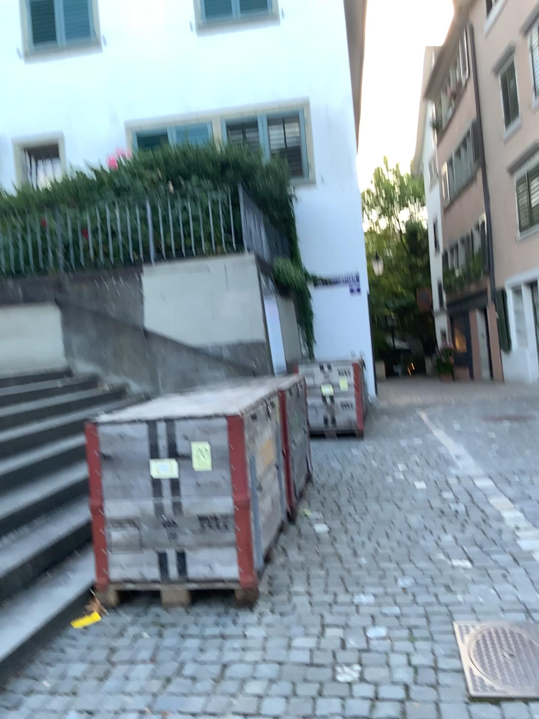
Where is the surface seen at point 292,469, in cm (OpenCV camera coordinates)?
(17, 84, 428)

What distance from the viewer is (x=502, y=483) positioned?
14.6 ft

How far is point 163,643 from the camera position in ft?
8.31

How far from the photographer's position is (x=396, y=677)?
2.19 metres

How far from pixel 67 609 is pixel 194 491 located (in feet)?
2.67

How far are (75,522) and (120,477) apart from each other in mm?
868

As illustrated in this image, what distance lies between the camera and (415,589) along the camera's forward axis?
9.34 feet

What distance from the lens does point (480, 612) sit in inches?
102

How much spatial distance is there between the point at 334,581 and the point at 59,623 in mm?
1324

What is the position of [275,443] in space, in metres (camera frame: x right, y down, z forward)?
(0.04, 0.59, 3.82)

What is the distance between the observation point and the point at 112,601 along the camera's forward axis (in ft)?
9.68

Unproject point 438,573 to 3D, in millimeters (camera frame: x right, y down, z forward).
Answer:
(858, 1118, 3012)

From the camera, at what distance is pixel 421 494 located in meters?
4.33

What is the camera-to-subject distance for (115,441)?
296 centimetres

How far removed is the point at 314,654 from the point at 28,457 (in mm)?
2754

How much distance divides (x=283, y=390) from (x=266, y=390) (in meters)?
0.39

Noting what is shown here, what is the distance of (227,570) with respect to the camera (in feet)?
9.45

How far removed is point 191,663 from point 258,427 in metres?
1.40
